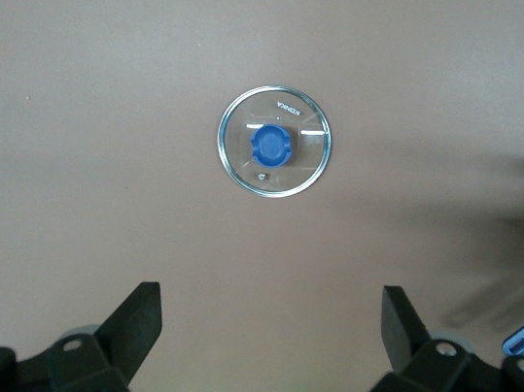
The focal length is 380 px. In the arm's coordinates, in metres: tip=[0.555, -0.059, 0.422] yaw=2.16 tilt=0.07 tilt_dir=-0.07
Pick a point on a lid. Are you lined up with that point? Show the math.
Lid: pixel (274, 139)
Where the gripper would land: (301, 166)
Error right in the picture ≈ -0.034 m
Error up in the picture ≈ 0.046 m
Picture right, in the arm's axes = (cos(yaw), sin(yaw)) = (cos(2.16), sin(2.16)) = (-0.556, 0.831)
Picture up, in the arm's axes = (-sin(yaw), cos(yaw)) = (-0.831, -0.556)
Move = error right × picture right + error up × picture up = -0.034 × (-0.556, 0.831) + 0.046 × (-0.831, -0.556) = (-0.019, -0.054) m
Target = tip + move = (0.555, -0.059) + (-0.019, -0.054) = (0.536, -0.113) m
Length of the move = √((-0.019)² + (-0.054)²) = 0.057 m
Lined up (within 0.02 m)? 0.057 ≥ 0.02, so no
